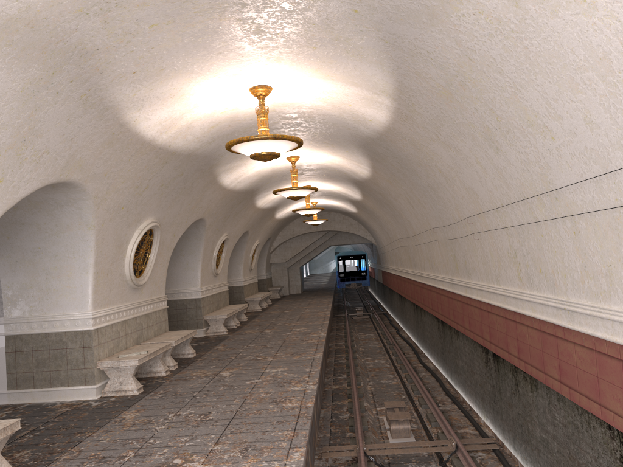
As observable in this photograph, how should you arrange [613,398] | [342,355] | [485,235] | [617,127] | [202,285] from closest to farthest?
[617,127] < [613,398] < [485,235] < [202,285] < [342,355]

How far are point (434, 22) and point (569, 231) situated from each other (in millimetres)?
2044

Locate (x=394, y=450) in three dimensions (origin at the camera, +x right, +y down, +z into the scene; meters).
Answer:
(1.13, 2.96, 7.37)

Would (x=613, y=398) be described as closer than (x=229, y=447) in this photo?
Yes

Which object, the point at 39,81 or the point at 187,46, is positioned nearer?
the point at 39,81

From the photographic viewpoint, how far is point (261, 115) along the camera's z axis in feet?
22.8

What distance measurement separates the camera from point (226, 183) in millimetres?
11789

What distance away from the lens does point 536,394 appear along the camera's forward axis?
20.1 ft

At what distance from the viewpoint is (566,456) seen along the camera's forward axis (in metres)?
5.38

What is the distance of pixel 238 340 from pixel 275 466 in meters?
8.02

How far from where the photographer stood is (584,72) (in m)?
3.22

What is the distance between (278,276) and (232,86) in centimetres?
2142

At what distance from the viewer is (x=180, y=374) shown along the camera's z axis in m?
8.95

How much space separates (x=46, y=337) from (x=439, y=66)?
21.1 ft

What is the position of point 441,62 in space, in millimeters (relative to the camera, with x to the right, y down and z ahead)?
(1118, -1474, 4645)

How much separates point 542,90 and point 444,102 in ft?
5.49

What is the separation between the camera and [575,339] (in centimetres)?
474

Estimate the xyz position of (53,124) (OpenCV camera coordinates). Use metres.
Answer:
(-2.53, -1.07, 5.30)

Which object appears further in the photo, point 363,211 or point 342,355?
point 363,211

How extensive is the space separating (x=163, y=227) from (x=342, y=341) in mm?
9326

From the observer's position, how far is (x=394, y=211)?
45.7ft

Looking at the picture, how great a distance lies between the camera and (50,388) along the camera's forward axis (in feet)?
25.1

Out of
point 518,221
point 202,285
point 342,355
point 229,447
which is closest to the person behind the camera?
point 229,447
